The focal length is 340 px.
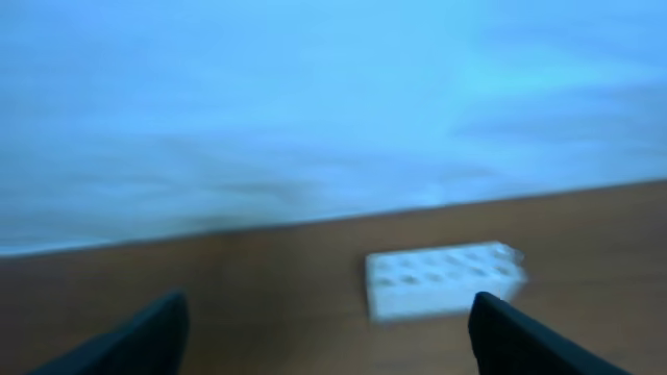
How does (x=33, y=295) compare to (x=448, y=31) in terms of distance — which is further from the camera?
(x=33, y=295)

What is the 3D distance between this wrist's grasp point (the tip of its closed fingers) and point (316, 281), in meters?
0.431

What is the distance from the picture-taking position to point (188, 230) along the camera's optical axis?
1.925 ft

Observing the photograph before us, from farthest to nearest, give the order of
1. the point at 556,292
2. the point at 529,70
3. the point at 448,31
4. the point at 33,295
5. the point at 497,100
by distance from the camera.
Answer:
the point at 33,295
the point at 556,292
the point at 497,100
the point at 529,70
the point at 448,31

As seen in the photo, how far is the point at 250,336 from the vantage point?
465mm

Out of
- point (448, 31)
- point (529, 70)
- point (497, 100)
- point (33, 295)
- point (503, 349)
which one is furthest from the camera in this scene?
point (33, 295)

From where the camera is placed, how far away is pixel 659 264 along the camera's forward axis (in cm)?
49.5

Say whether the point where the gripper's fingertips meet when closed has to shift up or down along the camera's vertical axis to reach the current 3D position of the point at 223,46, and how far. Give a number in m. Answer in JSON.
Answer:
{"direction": "up", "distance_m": 0.186}

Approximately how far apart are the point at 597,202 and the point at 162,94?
2.292ft

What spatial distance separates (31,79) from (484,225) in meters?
0.641

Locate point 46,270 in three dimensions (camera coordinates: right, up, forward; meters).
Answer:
(-0.467, -0.137, 0.559)

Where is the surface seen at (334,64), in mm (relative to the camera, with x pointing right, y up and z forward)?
(9, 142, 385)

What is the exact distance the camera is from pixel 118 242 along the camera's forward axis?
0.588 m

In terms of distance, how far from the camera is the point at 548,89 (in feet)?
1.436

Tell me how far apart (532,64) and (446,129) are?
0.126 metres

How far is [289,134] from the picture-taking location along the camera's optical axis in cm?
45.4

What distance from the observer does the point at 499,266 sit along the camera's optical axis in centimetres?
41.7

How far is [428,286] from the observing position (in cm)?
42.1

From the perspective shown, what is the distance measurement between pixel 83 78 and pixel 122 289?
32.7 centimetres

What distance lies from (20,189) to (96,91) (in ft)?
0.752

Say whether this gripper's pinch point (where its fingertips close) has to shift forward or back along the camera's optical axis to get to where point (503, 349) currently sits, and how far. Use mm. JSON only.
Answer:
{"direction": "back", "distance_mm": 21}

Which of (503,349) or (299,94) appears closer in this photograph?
(503,349)

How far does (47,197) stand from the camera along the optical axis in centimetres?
49.3

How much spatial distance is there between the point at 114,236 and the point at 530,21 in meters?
0.682

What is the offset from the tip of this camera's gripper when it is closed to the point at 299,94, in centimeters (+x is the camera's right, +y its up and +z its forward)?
(-3.2, 15.0, 31.2)

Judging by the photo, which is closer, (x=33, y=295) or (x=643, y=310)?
(x=643, y=310)

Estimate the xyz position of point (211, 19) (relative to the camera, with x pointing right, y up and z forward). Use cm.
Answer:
(-11.4, 16.9, 33.4)
